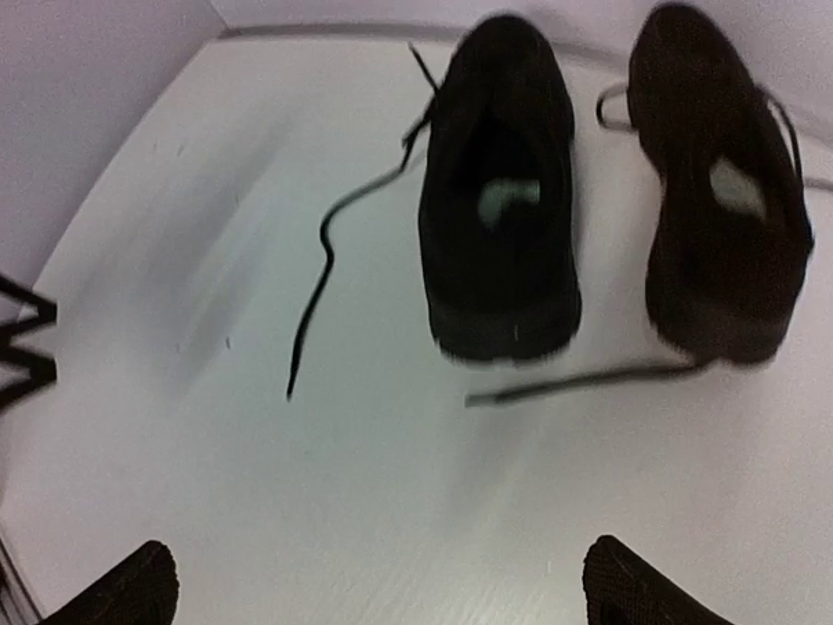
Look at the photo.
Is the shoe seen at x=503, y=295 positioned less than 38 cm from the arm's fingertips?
yes

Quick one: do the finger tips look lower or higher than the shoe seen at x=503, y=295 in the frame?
lower

